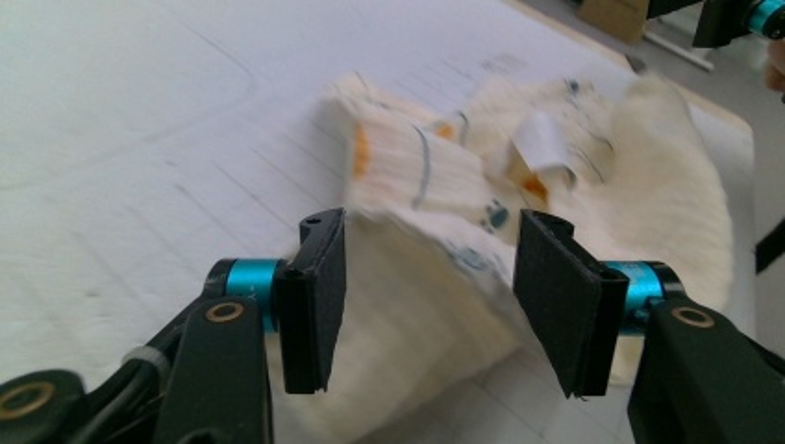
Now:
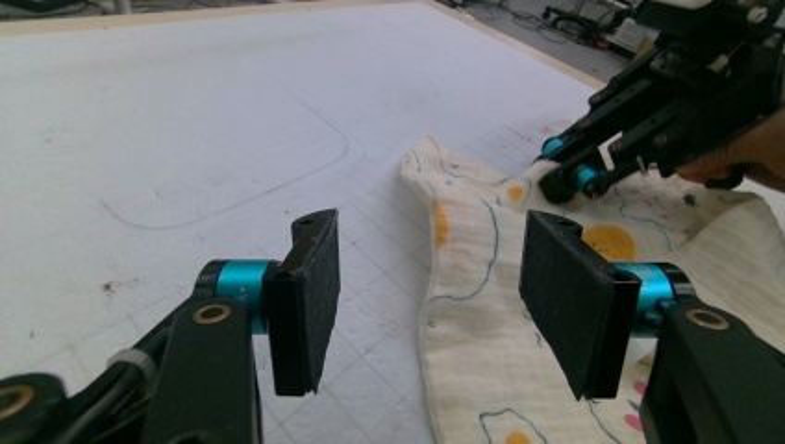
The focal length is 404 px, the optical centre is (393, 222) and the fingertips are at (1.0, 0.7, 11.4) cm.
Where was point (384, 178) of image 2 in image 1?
[297, 120]
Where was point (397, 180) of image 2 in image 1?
[312, 122]
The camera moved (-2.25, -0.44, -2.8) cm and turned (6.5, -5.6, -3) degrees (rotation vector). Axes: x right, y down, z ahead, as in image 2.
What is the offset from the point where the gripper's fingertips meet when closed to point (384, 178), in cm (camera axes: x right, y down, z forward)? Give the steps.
In image 1: (297, 120)
Lens distortion: small
Corrected for the turn = (297, 120) rotated by (-6.5, 5.6, 3) degrees = (344, 165)
Disparity in x = 344 - 384 = -40 px
Pixels from centre = 344 - 393 = -49 px
Depth = (focal length * move right - pixels from centre * move ahead) / disparity = (404 * (-2.25) - (-49) * (-2.8)) / (-40) = (-909 - 137.2) / (-40) = -1046.2 / (-40) = 26.2 cm
Right of the camera = (x - centre x) * depth / focal length = (384 - 393) * 26.2 / 404 = -0.6 cm
Down from the camera = (y - centre y) * depth / focal length = (178 - 222) * 26.2 / 404 = -2.9 cm
Offset = (right, down, depth) - fingertips = (-0.6, -2.9, 26.2) - (1.0, 0.7, 11.4) = (-1.6, -3.6, 14.8) cm
Would the fingertips close on that exact spot? no
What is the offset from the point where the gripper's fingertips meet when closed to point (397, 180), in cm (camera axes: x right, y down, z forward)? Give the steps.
In image 1: (312, 122)
Lens distortion: small
Corrected for the turn = (312, 122) rotated by (-6.5, 5.6, 3) degrees = (358, 168)
Disparity in x = 358 - 397 = -39 px
Pixels from centre = 358 - 393 = -35 px
Depth = (focal length * move right - pixels from centre * move ahead) / disparity = (404 * (-2.25) - (-35) * (-2.8)) / (-39) = (-909 - 98) / (-39) = -1007 / (-39) = 25.8 cm
Right of the camera = (x - centre x) * depth / focal length = (397 - 393) * 25.8 / 404 = 0.3 cm
Down from the camera = (y - centre y) * depth / focal length = (180 - 222) * 25.8 / 404 = -2.7 cm
Offset = (right, down, depth) - fingertips = (0.3, -2.7, 25.8) - (1.0, 0.7, 11.4) = (-0.7, -3.4, 14.4) cm
Would the fingertips close on that exact spot? no
